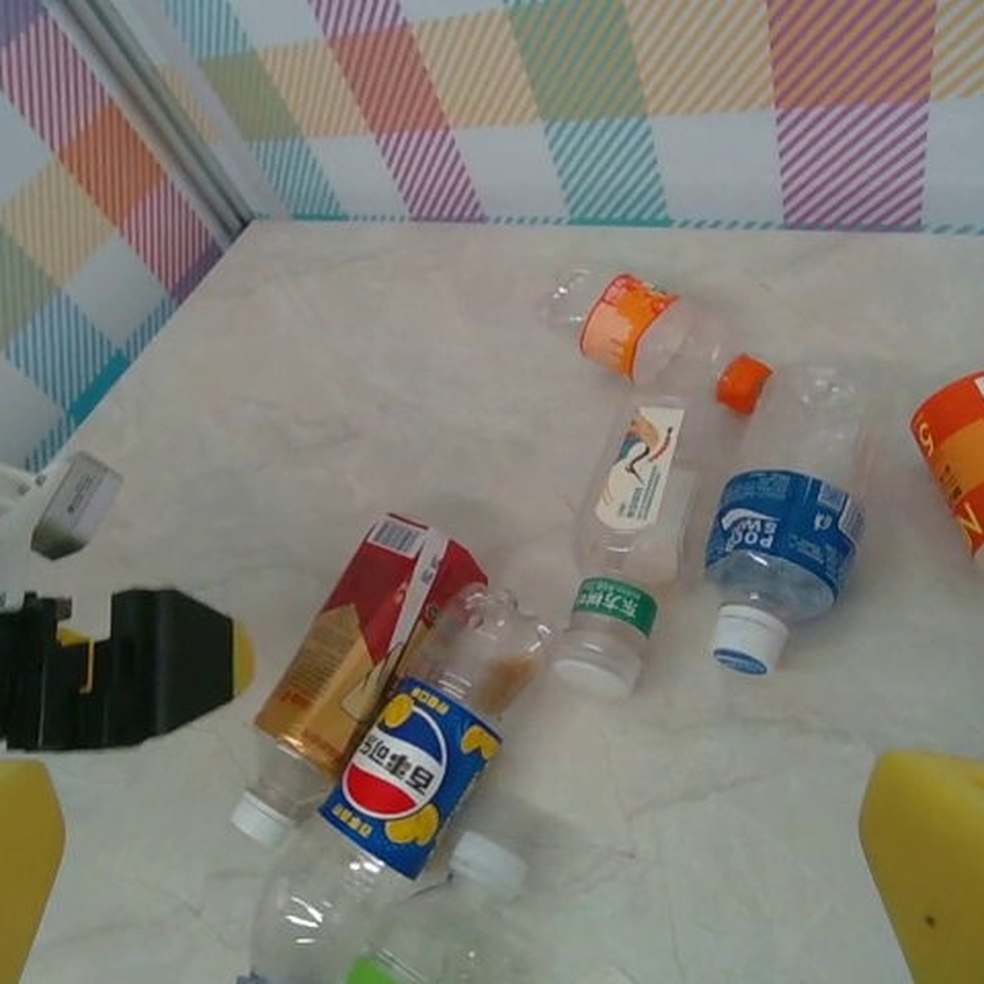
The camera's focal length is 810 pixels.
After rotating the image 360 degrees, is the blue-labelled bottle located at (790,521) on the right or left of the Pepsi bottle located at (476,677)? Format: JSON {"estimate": "right"}
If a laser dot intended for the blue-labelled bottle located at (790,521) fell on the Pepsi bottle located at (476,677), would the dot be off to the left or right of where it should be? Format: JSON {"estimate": "left"}
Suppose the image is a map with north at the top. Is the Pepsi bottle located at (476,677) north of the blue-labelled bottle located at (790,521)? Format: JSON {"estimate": "no"}
